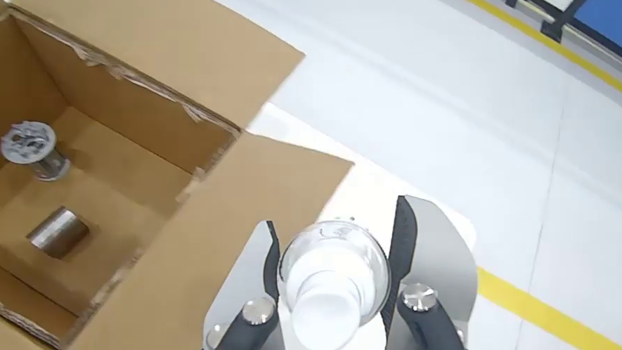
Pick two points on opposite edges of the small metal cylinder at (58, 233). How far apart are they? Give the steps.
Real span ≈ 4.1 cm
Opposite edges: (45, 219), (71, 247)
Span in the image = sqrt((71 - 45)^2 + (247 - 219)^2) = 38 px
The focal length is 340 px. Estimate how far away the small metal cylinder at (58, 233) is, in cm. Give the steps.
Depth = focal length * real span / span in the image = 340 * 4.1 / 38 = 36.7 cm
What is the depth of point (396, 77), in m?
1.490
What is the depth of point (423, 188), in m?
1.279
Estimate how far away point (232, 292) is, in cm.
9.5
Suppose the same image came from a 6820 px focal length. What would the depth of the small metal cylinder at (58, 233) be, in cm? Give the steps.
Depth = focal length * real span / span in the image = 6820 * 4.1 / 38 = 735.8 cm
